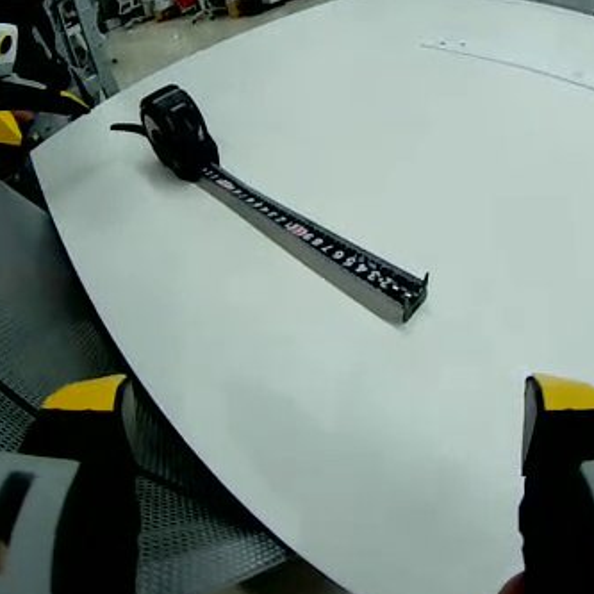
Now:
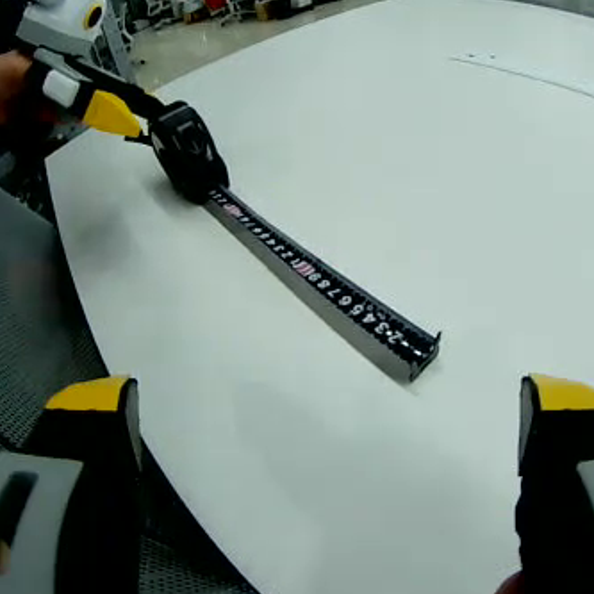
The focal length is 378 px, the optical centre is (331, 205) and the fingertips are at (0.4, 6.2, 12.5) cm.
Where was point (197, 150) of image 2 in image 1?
[190, 129]
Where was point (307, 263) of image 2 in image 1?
[300, 225]
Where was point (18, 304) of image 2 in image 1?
[19, 280]
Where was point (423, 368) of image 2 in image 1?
[415, 308]
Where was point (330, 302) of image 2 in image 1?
[324, 256]
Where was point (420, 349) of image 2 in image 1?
[410, 291]
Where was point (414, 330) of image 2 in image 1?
[403, 276]
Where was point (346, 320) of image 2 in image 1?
[341, 270]
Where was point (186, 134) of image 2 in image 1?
[179, 114]
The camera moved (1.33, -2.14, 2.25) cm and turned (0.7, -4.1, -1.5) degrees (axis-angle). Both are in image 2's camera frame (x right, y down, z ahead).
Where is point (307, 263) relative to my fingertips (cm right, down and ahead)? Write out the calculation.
In image 1: (300, 225)
Lens distortion: small
Without the rotation = (300, 225) rotated by (-0.7, 4.1, 1.5) degrees = (327, 229)
Disparity in y = 229 − 263 = -34 px
Pixels from centre = 229 − 205 = 24 px
Depth = (focal length × move down − pixels from centre × move ahead) / disparity = (378 × (-2.14) − 24 × 2.25) / (-34) = (-808.92 − 54) / (-34) = -862.92 / (-34) = 25.4 cm
Right of the camera = (x − centre x) × depth / focal length = (307 − 331) × 25.4 / 378 = -1.6 cm
Down from the camera = (y − centre y) × depth / focal length = (263 − 205) × 25.4 / 378 = 3.9 cm
From the fingertips = (right, down, depth) − fingertips = (-1.6, 3.9, 25.4) − (0.4, 6.2, 12.5) = (-2.0, -2.3, 12.9) cm
Between the fingers? no
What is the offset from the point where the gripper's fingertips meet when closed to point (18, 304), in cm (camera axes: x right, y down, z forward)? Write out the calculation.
In image 1: (19, 280)
Lens distortion: too large to triangulate
Estimated depth ≈ 21.4 cm
Right of the camera ≈ -24.6 cm
Down from the camera ≈ 7.7 cm
From the fingertips = (right, down, depth) − fingertips = (-24.6, 7.7, 21.4) − (0.4, 6.2, 12.5) = (-25.0, 1.5, 8.9) cm
Between the fingers? no
